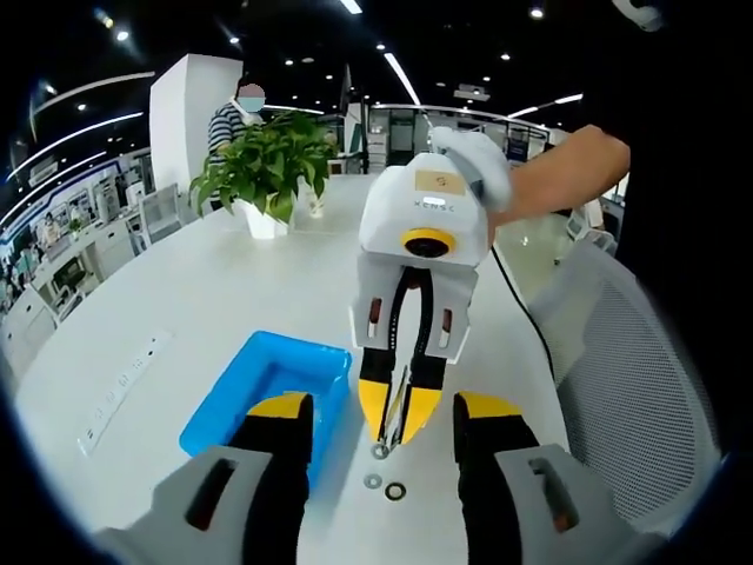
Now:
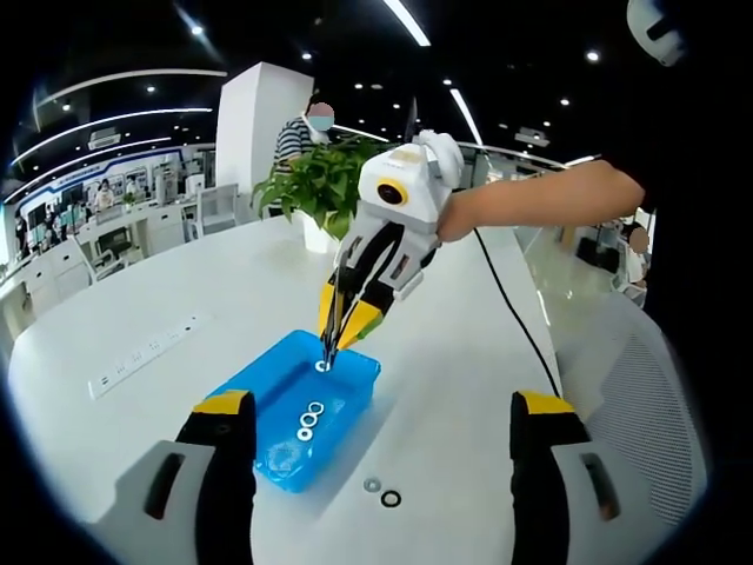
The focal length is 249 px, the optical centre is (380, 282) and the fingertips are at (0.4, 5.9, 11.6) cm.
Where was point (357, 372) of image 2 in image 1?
[327, 364]
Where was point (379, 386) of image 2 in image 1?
[354, 373]
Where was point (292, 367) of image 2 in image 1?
[262, 370]
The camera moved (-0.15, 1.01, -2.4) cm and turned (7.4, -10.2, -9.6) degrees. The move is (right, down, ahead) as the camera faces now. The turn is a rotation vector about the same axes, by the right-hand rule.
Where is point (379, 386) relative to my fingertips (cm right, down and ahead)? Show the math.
In image 1: (354, 373)
Lens distortion: too large to triangulate
Estimated depth ~ 29.2 cm
Right of the camera ~ -0.2 cm
Down from the camera ~ 13.0 cm
From the fingertips = (right, down, depth) - fingertips = (-0.2, 13.0, 29.2) - (0.4, 5.9, 11.6) = (-0.6, 7.1, 17.6) cm
If I closed now, would that point be between the fingertips? no
